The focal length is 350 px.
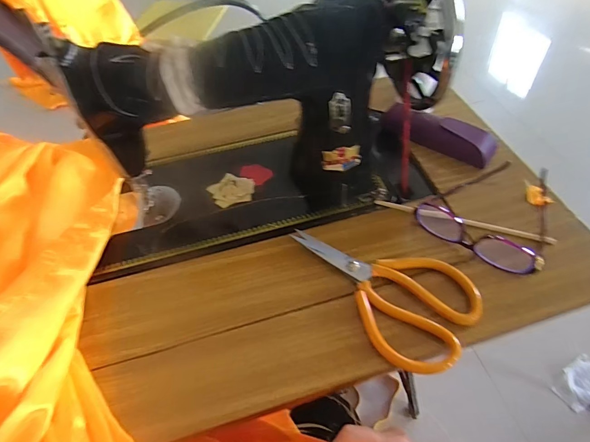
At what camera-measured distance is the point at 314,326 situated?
0.326 meters

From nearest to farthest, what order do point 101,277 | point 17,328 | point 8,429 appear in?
point 8,429 → point 17,328 → point 101,277

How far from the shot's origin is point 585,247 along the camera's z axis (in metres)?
0.347

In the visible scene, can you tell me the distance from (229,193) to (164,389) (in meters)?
0.224

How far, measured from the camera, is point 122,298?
371 millimetres

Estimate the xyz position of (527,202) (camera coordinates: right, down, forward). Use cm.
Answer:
(27.0, -2.1, 39.0)

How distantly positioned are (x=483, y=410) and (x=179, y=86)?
38.67 inches

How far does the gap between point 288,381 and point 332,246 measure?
0.142m

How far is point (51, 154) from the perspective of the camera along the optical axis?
1.619 feet

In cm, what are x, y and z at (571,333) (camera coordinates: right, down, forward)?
(105.1, 43.0, 126.3)

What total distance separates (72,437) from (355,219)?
1.012 ft

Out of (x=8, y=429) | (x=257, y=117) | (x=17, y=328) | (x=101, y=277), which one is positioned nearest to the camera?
(x=8, y=429)

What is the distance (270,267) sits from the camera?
37.3cm

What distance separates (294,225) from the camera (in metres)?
0.397

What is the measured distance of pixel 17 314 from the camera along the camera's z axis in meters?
0.309

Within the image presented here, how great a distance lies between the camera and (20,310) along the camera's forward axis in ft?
1.024

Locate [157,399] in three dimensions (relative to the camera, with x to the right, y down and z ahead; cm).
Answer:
(-11.3, 14.8, 30.1)

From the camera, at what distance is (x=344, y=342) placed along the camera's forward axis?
1.031ft

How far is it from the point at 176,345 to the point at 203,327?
1.09 inches

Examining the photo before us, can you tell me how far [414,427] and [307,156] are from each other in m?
0.811

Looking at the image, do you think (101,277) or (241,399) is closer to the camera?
(241,399)

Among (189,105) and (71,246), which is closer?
(189,105)

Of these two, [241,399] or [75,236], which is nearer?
[241,399]
